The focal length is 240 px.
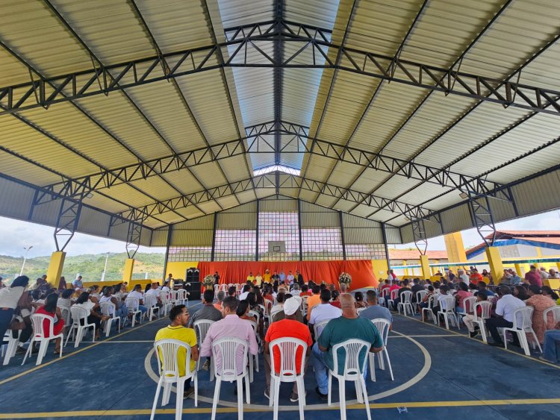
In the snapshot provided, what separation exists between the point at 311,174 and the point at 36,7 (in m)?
12.3

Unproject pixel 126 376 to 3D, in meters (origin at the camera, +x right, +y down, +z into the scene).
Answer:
(-2.27, 2.46, 3.53)

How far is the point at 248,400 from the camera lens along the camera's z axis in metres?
2.78

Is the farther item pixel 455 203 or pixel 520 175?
pixel 455 203

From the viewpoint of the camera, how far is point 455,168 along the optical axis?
10.1 meters

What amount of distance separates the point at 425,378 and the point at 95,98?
9213 millimetres

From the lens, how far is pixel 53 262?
9.35 m

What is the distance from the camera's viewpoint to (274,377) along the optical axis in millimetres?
2416

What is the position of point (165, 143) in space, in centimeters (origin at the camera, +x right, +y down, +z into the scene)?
(-446, -258, 927)

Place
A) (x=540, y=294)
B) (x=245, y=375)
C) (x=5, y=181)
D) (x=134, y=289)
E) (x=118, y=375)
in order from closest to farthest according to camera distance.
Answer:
(x=245, y=375) → (x=118, y=375) → (x=540, y=294) → (x=134, y=289) → (x=5, y=181)

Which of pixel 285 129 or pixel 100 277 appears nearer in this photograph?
pixel 285 129

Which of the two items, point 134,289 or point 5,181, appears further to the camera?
point 5,181

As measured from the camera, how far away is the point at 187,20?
5098 mm

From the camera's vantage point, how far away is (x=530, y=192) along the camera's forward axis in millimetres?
9680

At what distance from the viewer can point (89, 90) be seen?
6125mm

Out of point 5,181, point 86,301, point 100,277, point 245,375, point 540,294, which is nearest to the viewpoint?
point 245,375

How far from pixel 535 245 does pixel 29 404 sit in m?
26.4

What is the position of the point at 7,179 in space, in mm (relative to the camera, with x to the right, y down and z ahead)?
(-10089, -1135, 8844)

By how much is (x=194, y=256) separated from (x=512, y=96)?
58.9ft

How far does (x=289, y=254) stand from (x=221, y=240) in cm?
523

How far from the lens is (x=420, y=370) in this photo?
3580 mm

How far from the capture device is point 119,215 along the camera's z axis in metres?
14.9

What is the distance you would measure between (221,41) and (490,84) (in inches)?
266
